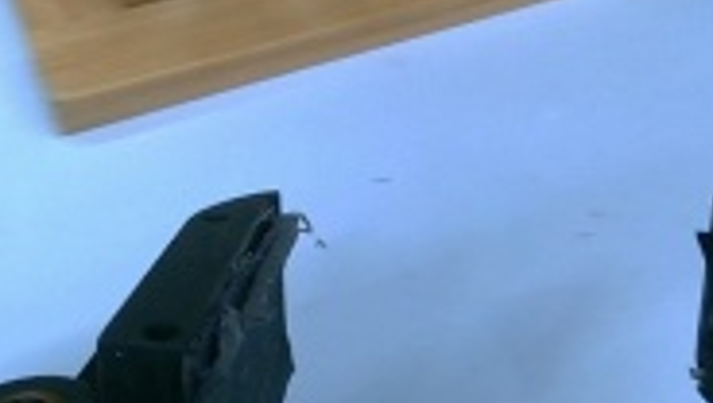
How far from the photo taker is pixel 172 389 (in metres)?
0.072

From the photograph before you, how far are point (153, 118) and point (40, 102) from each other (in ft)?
0.075

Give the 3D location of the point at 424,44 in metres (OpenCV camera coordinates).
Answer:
(0.016, -0.036, 0.195)

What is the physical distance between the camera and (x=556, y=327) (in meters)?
0.154

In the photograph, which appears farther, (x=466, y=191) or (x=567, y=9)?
(x=567, y=9)

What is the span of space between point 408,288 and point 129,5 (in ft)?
0.291

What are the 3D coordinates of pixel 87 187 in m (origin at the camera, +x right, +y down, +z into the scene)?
(-0.051, -0.002, 0.166)

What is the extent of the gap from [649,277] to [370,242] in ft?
0.182

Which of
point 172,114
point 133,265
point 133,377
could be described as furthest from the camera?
point 172,114

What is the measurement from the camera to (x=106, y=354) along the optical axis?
0.072 metres

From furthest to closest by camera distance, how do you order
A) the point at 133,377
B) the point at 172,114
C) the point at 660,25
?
1. the point at 660,25
2. the point at 172,114
3. the point at 133,377

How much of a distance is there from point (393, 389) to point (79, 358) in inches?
2.10

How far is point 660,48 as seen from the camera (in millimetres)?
200

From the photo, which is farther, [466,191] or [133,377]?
[466,191]

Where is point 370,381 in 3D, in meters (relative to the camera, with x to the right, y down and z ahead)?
(0.003, 0.031, 0.146)

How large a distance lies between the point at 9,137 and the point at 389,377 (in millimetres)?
89

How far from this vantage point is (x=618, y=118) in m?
0.186

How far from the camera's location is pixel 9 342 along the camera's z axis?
147mm

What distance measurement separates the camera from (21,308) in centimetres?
15.1

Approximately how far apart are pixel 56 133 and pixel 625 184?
11.7 cm

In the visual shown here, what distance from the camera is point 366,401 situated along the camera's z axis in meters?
0.144

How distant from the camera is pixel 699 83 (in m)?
0.194
